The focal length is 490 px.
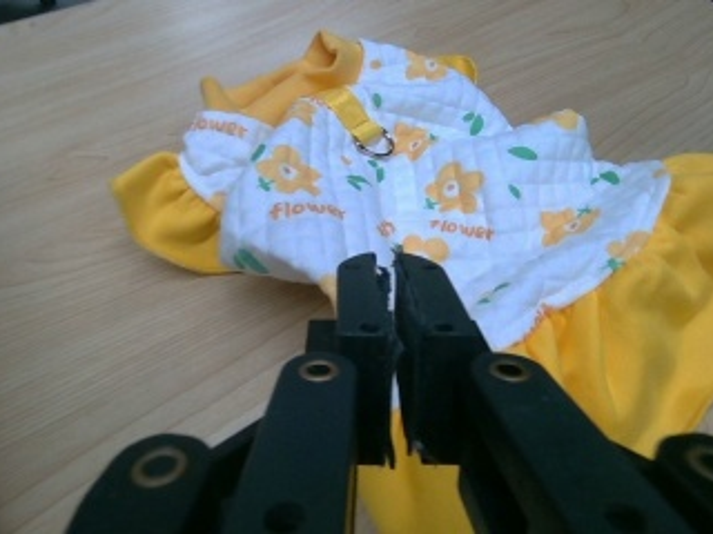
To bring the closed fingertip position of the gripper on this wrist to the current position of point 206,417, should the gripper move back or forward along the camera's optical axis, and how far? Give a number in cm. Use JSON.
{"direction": "forward", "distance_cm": 7.0}

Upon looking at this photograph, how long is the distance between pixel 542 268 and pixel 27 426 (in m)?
0.207

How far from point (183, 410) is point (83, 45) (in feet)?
0.951

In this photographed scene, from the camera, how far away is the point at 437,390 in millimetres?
77

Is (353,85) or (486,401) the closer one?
(486,401)

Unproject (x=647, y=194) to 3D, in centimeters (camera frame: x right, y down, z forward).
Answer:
(12.5, -3.1, 21.3)

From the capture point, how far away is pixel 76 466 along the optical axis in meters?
0.168

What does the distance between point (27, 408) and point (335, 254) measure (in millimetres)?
133

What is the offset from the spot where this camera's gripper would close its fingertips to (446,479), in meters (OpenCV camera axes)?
(0.023, 0.065, 0.042)

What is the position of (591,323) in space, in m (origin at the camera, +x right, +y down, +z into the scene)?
(0.086, 0.021, 0.179)

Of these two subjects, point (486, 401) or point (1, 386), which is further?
point (1, 386)

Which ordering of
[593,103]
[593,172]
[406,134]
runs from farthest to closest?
[593,103], [406,134], [593,172]

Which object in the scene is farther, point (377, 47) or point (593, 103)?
point (593, 103)

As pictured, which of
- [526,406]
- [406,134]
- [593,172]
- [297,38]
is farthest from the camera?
[297,38]

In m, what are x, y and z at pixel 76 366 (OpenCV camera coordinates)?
(-0.114, 0.040, 0.191)

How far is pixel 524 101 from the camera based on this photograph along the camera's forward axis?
12.37 inches

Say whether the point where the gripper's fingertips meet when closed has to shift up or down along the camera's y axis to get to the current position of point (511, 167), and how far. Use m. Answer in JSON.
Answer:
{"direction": "up", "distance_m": 0.049}

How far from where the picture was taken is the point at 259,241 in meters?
0.181

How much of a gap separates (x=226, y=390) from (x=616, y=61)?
345mm

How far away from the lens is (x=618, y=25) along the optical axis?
0.381 meters

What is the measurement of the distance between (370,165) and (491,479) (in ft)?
0.634

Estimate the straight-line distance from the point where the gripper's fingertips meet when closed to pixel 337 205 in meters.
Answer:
0.094

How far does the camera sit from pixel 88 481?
166 mm

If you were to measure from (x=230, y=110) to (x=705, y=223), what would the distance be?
220mm

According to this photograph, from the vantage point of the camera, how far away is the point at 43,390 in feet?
0.604

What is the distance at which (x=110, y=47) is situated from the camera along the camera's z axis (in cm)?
33.2

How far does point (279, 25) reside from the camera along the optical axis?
0.359 m
